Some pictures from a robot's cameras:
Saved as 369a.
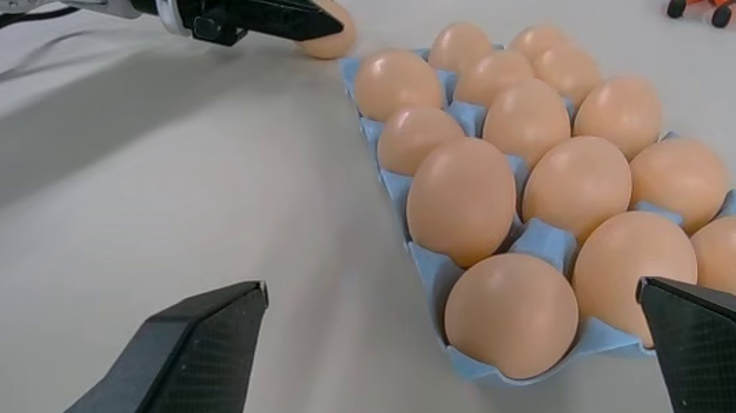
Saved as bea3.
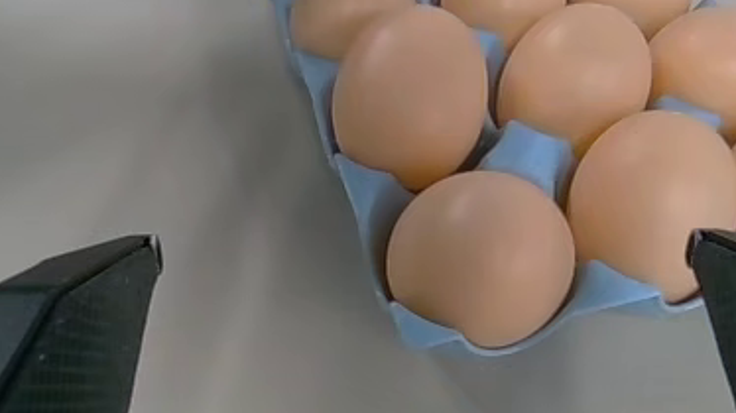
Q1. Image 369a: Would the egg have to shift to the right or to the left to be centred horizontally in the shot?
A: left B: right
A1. A

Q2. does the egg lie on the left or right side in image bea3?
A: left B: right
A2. B

